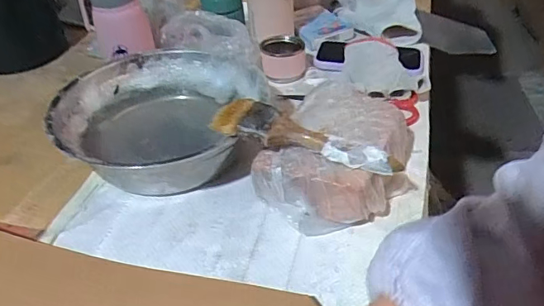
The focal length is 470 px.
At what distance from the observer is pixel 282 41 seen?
690 mm

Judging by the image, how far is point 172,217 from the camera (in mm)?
473

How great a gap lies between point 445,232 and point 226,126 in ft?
0.727

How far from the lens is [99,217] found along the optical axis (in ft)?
1.558

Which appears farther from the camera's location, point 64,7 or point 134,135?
point 64,7

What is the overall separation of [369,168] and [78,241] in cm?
28.2

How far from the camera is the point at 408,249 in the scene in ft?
0.988

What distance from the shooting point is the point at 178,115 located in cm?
57.6

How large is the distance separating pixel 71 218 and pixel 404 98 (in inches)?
16.31

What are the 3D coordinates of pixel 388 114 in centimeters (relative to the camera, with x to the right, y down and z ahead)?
(12.1, -4.0, 48.8)

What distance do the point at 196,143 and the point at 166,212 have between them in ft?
0.282

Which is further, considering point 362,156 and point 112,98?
point 112,98

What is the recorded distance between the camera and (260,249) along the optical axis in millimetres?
433

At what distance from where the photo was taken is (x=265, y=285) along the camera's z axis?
15.75 inches

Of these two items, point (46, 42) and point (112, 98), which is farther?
point (46, 42)

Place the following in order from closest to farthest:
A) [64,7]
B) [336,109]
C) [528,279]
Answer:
[528,279] < [336,109] < [64,7]

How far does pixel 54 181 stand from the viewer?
52.7 cm

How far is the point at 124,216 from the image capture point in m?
0.475

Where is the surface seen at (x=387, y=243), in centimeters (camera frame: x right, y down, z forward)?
(7.9, 6.2, 32.1)

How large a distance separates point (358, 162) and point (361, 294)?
112mm

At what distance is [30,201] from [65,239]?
3.32 inches

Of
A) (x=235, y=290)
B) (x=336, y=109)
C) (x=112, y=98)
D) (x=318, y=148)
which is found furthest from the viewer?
(x=112, y=98)

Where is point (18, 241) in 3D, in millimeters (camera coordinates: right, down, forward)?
(-233, 81, 433)
